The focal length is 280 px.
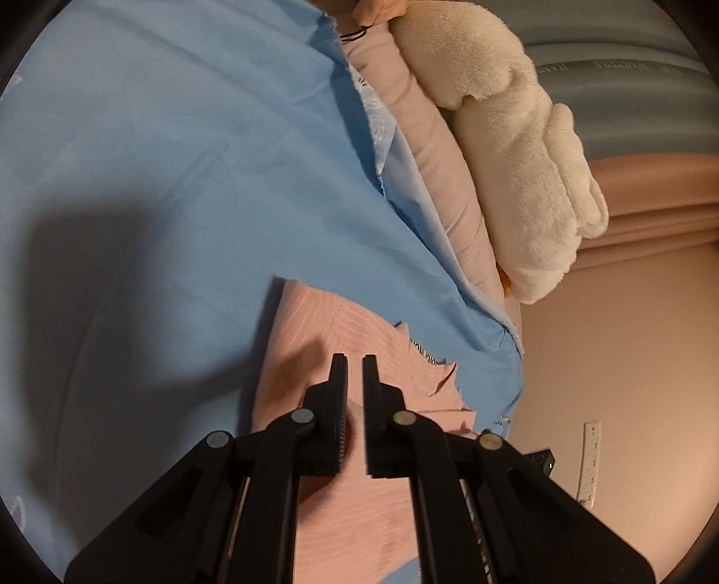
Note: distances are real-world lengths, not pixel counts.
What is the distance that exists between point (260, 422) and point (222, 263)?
0.238ft

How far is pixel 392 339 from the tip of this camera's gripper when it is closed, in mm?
91

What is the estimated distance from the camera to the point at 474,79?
0.625 feet

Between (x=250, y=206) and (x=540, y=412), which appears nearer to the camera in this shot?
(x=250, y=206)

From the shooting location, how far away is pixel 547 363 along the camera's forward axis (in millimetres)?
1119

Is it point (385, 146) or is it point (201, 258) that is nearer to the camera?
point (201, 258)

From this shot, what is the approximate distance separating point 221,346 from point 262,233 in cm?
5.9

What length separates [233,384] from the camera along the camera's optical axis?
107 mm

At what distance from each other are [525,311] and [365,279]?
1496mm

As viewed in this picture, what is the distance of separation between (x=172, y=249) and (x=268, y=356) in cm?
6.3

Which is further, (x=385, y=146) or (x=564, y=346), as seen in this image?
(x=564, y=346)

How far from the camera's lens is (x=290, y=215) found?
14.4 cm

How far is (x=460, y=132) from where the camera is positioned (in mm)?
270

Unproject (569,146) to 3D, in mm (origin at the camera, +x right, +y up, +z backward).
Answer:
(239, 167, -207)

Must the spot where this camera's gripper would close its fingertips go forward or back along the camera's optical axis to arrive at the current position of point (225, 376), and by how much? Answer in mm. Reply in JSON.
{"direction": "back", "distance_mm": 26}

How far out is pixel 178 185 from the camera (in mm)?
91

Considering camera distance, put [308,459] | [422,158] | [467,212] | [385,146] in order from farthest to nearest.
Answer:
[467,212], [422,158], [385,146], [308,459]

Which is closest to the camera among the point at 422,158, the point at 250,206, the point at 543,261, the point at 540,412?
the point at 250,206

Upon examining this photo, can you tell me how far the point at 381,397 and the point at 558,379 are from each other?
55.19 inches

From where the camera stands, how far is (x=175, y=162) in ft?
0.289

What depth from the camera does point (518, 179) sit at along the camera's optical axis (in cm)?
26.2

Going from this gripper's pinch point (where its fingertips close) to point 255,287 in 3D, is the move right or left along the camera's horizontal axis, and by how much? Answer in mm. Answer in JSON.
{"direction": "left", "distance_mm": 50}

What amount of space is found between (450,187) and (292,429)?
10.94 inches

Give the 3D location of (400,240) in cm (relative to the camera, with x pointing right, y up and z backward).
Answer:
(3.3, 4.4, -21.9)

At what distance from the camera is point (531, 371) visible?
3.777 ft

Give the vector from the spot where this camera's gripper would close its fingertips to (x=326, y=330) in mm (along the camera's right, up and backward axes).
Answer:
(-18, 14, -23)

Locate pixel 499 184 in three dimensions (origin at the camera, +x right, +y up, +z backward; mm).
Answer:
(170, 132, -283)
